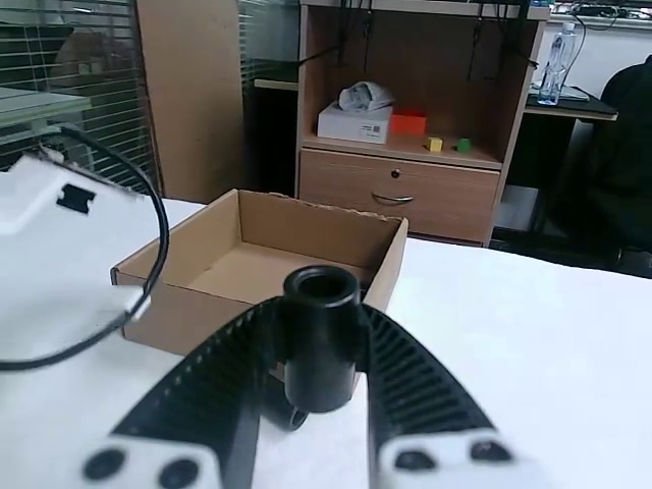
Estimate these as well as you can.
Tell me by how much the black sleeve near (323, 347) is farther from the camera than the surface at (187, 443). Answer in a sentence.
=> The distance from the camera to the black sleeve near (323, 347) minus the distance to the surface at (187, 443) comes out to 0.051 m.
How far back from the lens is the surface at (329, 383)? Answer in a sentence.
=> Along the camera's viewing axis, the surface at (329, 383) is 0.138 m out.
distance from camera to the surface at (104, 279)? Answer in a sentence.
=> Looking through the camera, the surface at (104, 279) is about 0.411 m away.
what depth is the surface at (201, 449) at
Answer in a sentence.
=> From where the picture was taken, the surface at (201, 449) is about 0.078 m away.
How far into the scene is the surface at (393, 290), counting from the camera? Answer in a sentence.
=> From where the picture was taken, the surface at (393, 290) is about 0.440 m away.
